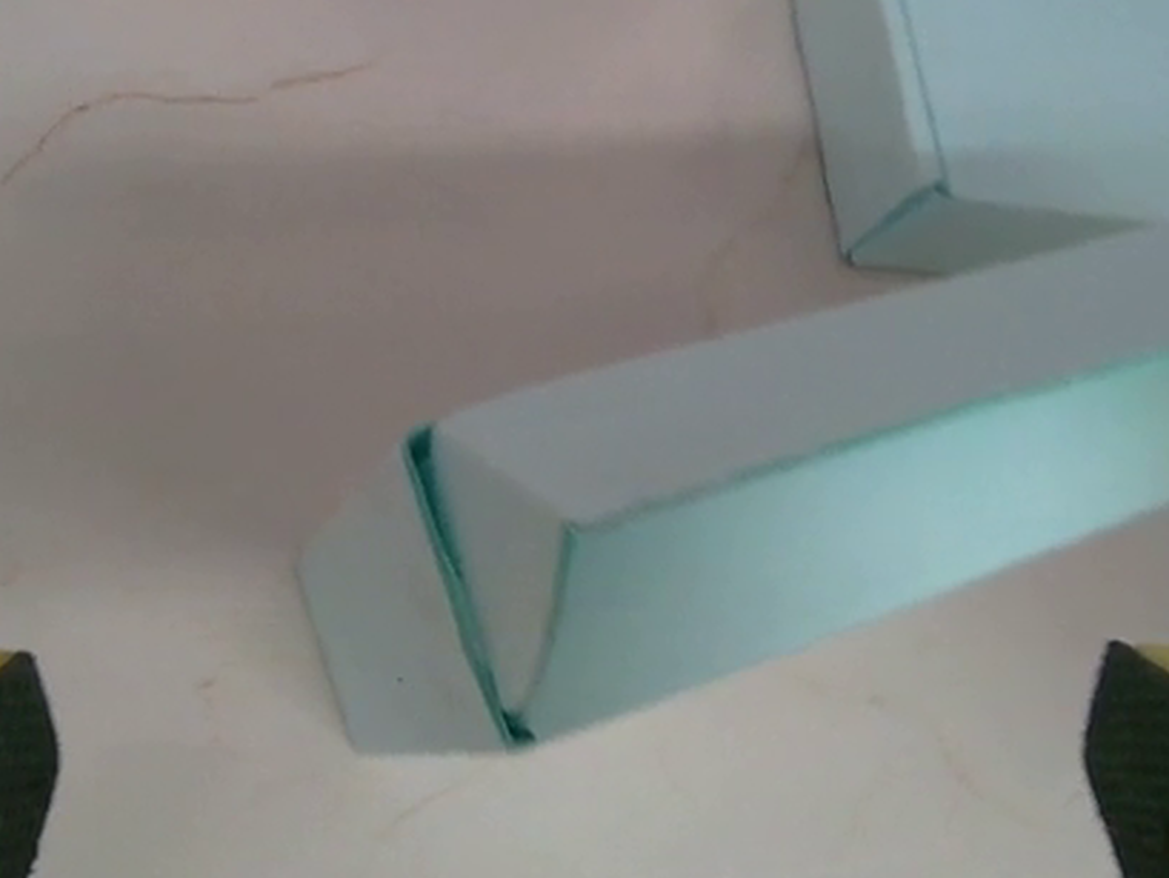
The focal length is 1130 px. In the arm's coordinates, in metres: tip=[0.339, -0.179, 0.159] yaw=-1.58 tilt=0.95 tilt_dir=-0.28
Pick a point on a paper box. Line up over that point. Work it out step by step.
Paper box: pixel (1038, 81)
Spot straight below the gripper: (315, 781)
Offset right in the picture ≈ 0.169 m
Offset up in the picture ≈ 0.170 m
Picture right, in the arm's axes = (cos(yaw), sin(yaw)) = (cos(-1.58), sin(-1.58)) = (-0.009, -1.000)
Picture up, in the arm's axes = (-sin(yaw), cos(yaw)) = (1.000, -0.009)
Move = offset right × picture right + offset up × picture up = 0.169 × (-0.009, -1.000) + 0.170 × (1.000, -0.009) = (0.168, -0.171) m
Target = tip + move = (0.339, -0.179) + (0.168, -0.171) = (0.507, -0.350) m
Distance to move = √(0.168² + (-0.171)²) = 0.240 m
Already lined up (within 0.02 m)? 0.240 ≥ 0.02, so no
